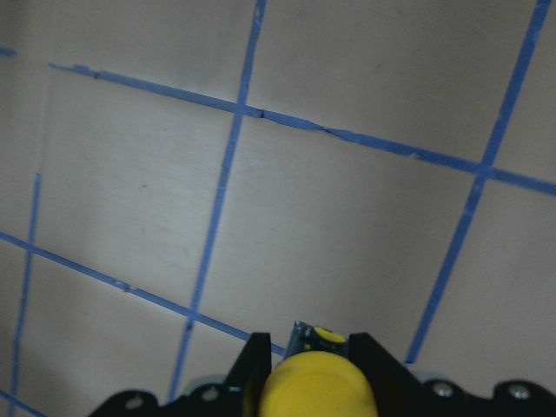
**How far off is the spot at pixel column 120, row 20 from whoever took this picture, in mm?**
Approx. 425 millimetres.

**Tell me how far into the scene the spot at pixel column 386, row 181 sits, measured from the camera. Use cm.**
Approx. 37.2 centimetres.

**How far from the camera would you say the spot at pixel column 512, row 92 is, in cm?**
Approx. 33.3 centimetres.

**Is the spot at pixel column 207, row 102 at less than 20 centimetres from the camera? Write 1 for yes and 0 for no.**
0

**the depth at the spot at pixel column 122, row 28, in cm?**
Approx. 42.6 centimetres.

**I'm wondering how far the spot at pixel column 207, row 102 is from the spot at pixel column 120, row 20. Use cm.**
Approx. 13.2 centimetres.

